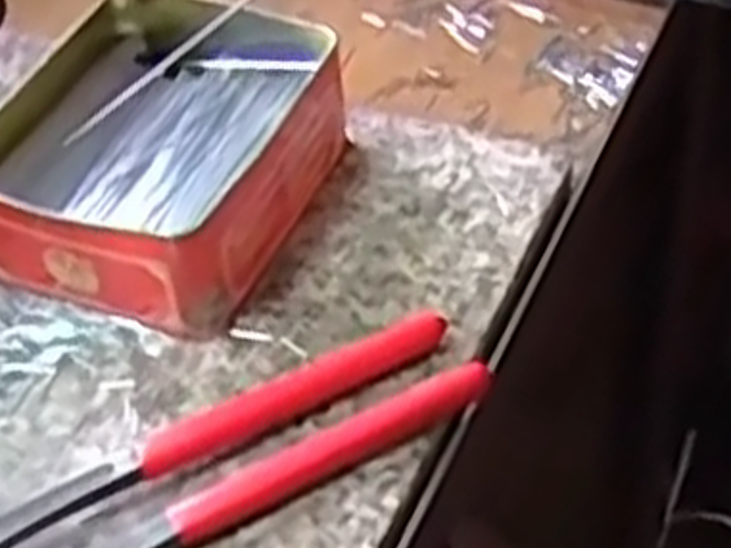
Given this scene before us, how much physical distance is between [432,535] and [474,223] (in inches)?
24.95

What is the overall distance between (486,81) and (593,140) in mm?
61

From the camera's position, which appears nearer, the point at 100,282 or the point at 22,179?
the point at 100,282

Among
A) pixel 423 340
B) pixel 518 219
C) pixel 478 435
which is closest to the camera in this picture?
pixel 423 340

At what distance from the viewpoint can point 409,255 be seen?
0.49 metres

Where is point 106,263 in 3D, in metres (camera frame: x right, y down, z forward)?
(-0.084, -0.003, 0.461)

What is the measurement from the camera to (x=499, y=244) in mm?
497

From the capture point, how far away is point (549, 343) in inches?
39.90

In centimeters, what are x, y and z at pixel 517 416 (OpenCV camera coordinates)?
(11.4, 10.8, 106.2)

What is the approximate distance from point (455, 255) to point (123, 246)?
0.12 metres

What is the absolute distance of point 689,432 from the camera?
1107mm

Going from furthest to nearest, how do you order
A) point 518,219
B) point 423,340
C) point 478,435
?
point 478,435 > point 518,219 > point 423,340

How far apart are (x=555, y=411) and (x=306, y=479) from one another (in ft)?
2.09

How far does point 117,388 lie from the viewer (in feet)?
1.51

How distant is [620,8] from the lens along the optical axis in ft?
2.04

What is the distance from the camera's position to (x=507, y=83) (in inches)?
23.70

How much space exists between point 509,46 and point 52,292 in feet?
0.79

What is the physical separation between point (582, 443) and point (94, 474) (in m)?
0.69

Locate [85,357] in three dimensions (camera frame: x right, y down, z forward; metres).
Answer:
(-0.092, 0.028, 0.473)

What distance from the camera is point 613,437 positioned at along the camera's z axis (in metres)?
1.06

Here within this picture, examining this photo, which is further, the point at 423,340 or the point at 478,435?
the point at 478,435

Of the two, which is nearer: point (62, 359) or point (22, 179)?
point (62, 359)

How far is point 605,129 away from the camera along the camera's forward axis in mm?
574
